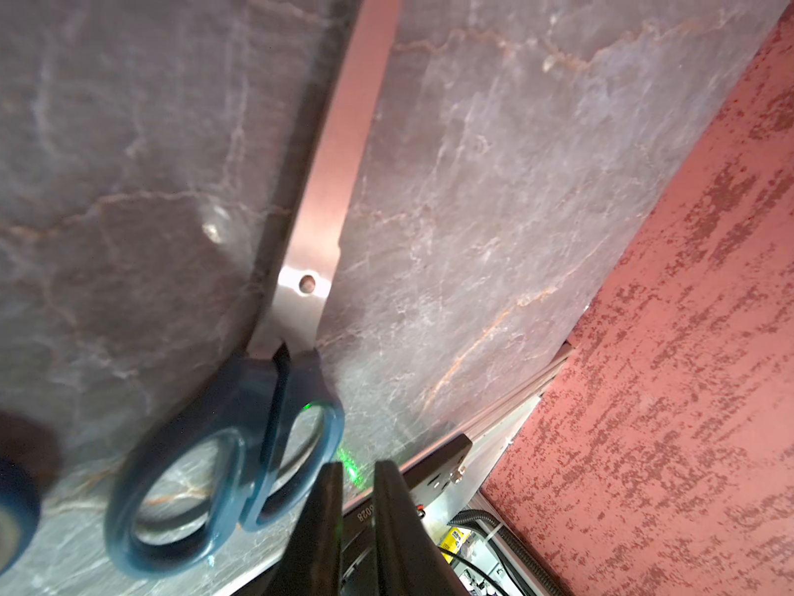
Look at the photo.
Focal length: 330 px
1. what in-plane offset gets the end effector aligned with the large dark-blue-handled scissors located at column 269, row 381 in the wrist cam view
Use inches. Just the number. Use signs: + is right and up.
(-0.8, +1.4)
